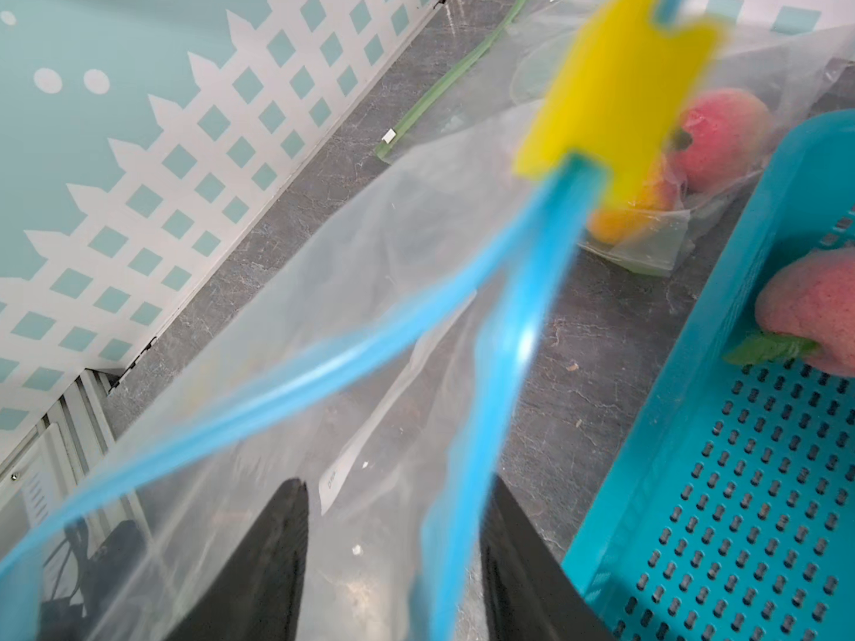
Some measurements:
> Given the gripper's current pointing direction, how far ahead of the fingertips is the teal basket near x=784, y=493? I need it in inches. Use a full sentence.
To be level with the teal basket near x=784, y=493, the gripper must still advance 4.1 inches.
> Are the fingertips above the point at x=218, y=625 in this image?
Yes.
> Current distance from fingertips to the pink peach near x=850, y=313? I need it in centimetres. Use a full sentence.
The gap from the gripper tips to the pink peach near x=850, y=313 is around 28.4 centimetres.
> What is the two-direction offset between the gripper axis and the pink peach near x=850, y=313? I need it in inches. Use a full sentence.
To line the gripper up with the pink peach near x=850, y=313 in its own frame, it should move 9.9 inches right and 0.8 inches down.
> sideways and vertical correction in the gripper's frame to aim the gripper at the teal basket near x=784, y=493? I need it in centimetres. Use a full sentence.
The in-plane displacement from the gripper axis to the teal basket near x=784, y=493 amounts to 24.5 centimetres right and 12.9 centimetres down.
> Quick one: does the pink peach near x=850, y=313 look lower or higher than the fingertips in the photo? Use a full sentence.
In the photo, the pink peach near x=850, y=313 appears higher than the fingertips.
